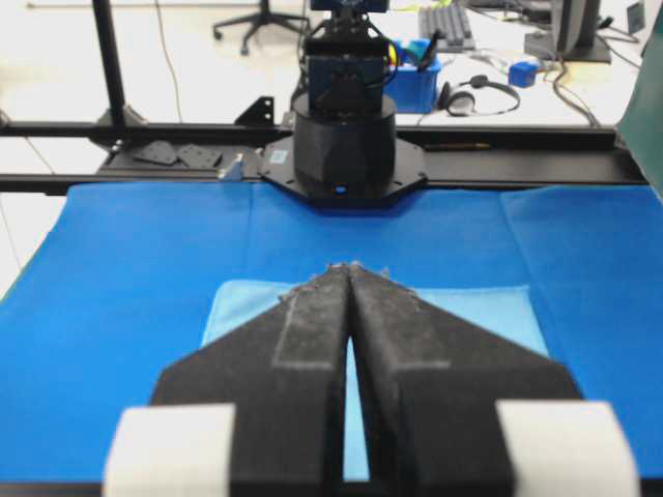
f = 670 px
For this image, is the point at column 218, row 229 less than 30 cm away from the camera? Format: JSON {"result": false}
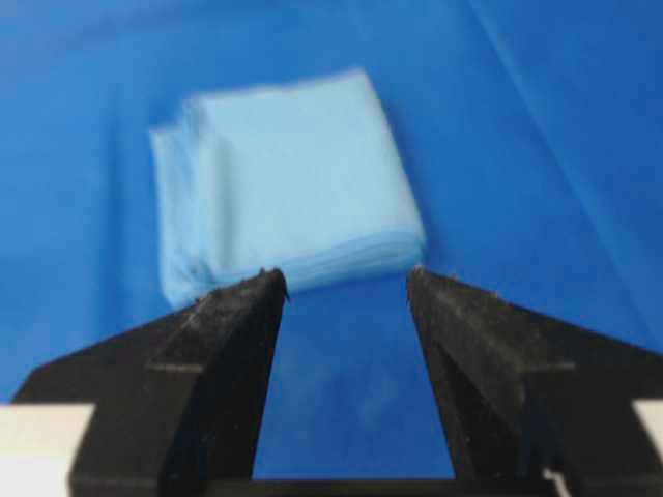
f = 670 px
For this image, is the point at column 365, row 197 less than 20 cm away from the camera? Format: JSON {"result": false}
